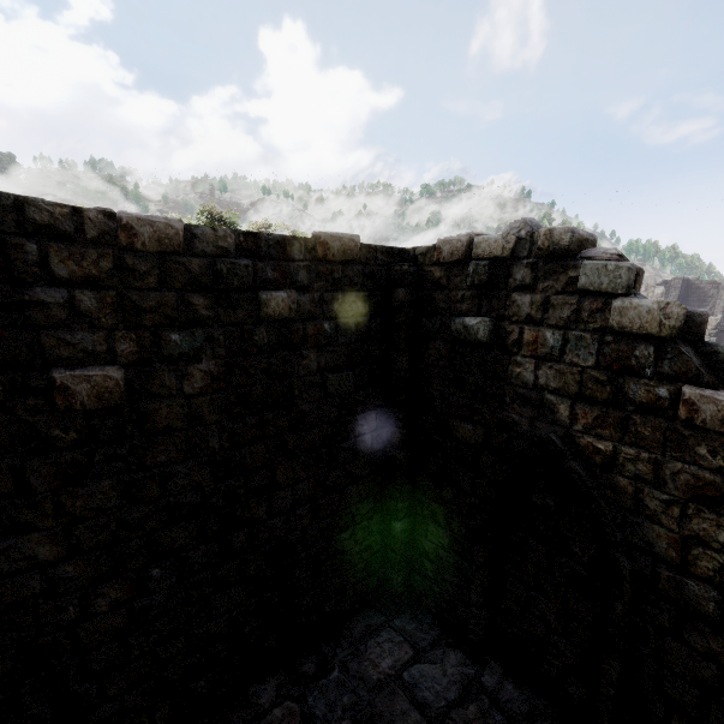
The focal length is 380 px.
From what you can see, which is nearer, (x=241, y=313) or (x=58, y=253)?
(x=58, y=253)

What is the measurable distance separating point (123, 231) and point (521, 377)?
514 cm

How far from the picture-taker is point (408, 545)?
24.7 feet

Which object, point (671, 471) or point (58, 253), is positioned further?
point (671, 471)

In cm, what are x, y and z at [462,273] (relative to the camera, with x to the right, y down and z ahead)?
(158, -139, 601)

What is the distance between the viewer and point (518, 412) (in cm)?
550

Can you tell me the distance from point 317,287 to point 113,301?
8.46 feet

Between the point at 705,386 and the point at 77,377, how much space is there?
6376 millimetres

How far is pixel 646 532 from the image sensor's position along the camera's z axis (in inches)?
176

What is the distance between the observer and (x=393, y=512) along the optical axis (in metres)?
7.31

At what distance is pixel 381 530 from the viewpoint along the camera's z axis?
7.44 m

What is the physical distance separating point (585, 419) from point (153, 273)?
5409 mm

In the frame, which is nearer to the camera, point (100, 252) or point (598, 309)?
point (100, 252)

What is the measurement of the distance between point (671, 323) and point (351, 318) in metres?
4.06

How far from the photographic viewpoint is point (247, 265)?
475 centimetres

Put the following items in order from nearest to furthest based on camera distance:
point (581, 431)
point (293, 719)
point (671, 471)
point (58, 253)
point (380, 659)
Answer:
1. point (58, 253)
2. point (671, 471)
3. point (581, 431)
4. point (293, 719)
5. point (380, 659)

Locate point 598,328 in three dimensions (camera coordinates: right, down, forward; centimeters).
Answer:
(287, -41, 465)

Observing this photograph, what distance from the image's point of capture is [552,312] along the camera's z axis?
5.04m

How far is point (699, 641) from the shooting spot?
13.8 feet

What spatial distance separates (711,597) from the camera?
402 centimetres

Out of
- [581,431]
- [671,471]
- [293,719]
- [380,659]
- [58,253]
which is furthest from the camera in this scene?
[380,659]

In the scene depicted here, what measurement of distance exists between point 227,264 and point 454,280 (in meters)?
3.45

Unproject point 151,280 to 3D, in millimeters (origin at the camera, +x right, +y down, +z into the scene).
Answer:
(-2274, -886, 4162)
